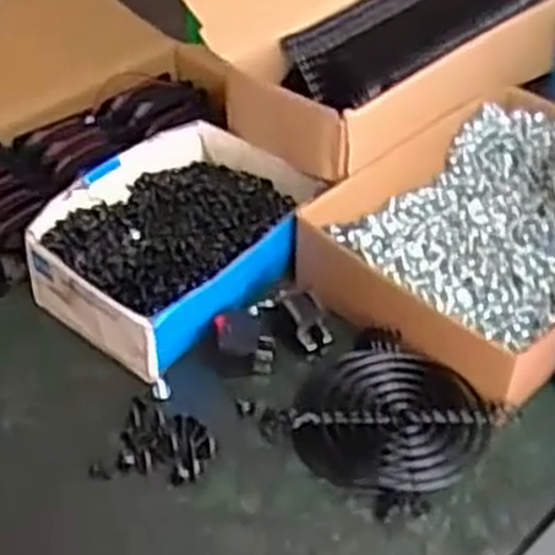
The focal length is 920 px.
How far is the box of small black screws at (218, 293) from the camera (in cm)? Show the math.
Opposite edges: (74, 333), (260, 149)
Physical span ≈ 15.9 cm
Apparent span = √((260 - 74)² + (333 - 149)²) = 262 px
Depth = focal length · physical span / apparent span = 920 · 15.9 / 262 = 55.8 cm
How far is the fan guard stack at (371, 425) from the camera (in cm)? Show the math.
Opposite edges: (242, 405), (500, 416)
Physical span ≈ 13.8 cm
Apparent span = √((500 - 242)² + (416 - 405)²) = 258 px
Depth = focal length · physical span / apparent span = 920 · 13.8 / 258 = 49.2 cm
